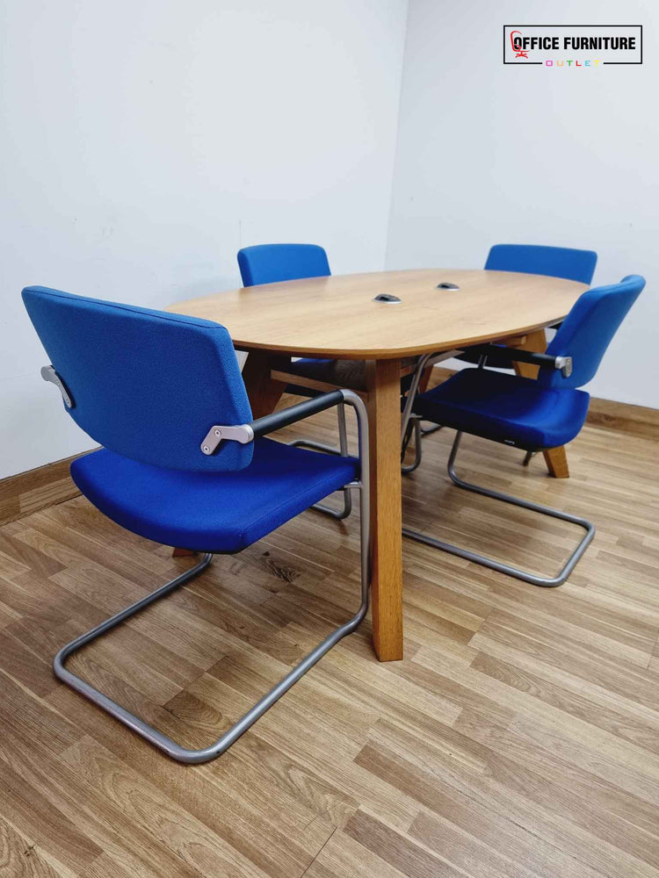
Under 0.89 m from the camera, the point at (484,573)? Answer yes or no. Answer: no
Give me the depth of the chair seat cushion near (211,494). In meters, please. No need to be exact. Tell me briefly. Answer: Somewhere near 1.4 m.
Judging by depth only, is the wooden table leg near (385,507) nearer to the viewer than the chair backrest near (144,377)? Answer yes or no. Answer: no
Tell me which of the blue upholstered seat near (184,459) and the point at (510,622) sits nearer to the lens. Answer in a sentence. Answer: The nearer one is the blue upholstered seat near (184,459).
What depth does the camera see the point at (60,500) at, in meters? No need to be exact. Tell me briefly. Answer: About 2.3 m.
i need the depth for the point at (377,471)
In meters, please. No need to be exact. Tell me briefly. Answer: Around 1.6 m.
